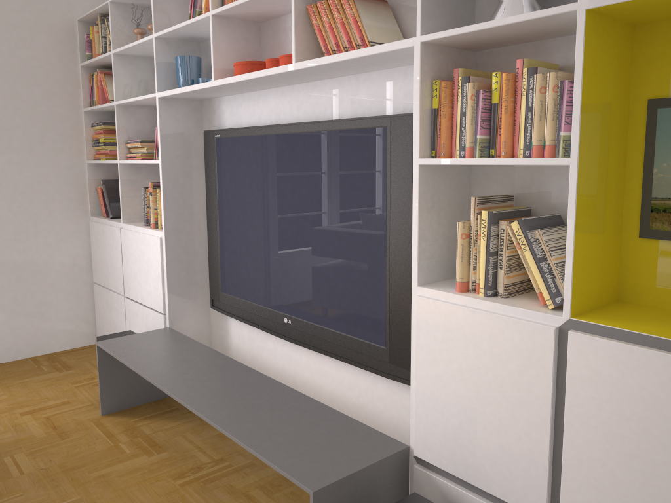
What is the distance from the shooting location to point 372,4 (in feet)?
7.24

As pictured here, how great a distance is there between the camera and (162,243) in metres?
3.51

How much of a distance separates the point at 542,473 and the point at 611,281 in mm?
583

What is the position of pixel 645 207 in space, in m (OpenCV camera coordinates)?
(0.87, -0.09, 1.64)

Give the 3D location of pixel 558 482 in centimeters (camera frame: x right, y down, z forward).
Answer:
(62, 68, 163)

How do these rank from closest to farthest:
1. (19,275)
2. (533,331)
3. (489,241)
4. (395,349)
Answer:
(533,331)
(489,241)
(395,349)
(19,275)

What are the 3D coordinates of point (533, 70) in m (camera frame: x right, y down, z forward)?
(0.55, -0.47, 1.62)

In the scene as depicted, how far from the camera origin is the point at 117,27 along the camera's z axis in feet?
12.6

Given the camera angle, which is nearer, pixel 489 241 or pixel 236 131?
pixel 489 241

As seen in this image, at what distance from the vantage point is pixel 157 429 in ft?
10.3

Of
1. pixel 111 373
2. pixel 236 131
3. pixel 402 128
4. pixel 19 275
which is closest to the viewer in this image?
pixel 402 128

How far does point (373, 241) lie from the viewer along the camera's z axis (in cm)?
239

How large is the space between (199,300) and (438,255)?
2.07 meters

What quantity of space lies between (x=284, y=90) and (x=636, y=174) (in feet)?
5.77

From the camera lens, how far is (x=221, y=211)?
3326mm

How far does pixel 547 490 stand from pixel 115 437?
7.49ft

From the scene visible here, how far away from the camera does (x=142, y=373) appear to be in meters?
2.78

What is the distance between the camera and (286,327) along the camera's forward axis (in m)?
2.97

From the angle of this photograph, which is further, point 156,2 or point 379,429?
point 156,2

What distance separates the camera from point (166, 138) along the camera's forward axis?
3.42 m

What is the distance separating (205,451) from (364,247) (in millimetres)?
1366

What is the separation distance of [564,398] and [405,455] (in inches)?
26.9

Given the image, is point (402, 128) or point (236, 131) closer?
point (402, 128)
